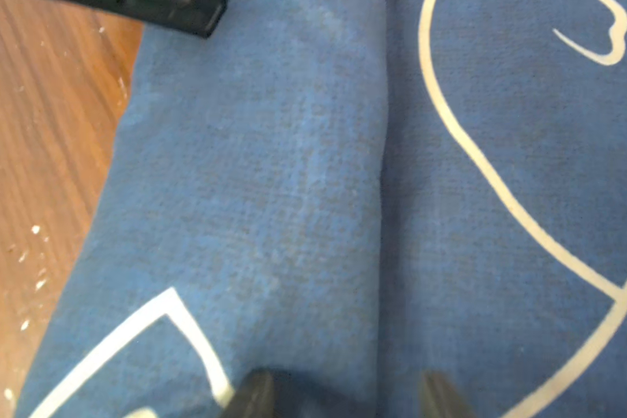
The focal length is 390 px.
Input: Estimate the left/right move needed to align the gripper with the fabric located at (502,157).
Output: 6.9cm to the right
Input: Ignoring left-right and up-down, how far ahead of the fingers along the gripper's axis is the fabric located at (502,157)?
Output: ~7.2cm
